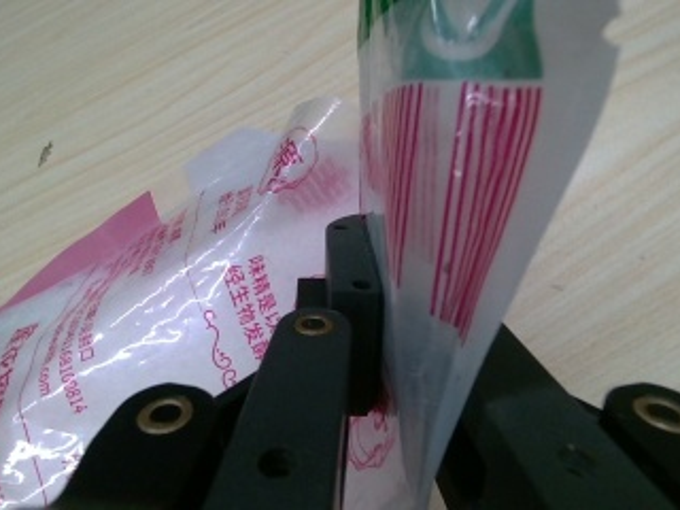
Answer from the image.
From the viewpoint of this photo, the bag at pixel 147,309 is 14 cm away.
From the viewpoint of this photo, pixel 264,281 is 14 cm away.
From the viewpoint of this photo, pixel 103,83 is 24 cm away.
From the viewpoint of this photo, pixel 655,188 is 14 cm away.
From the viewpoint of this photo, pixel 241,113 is 20 cm away.
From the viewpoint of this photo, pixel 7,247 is 20 cm away.
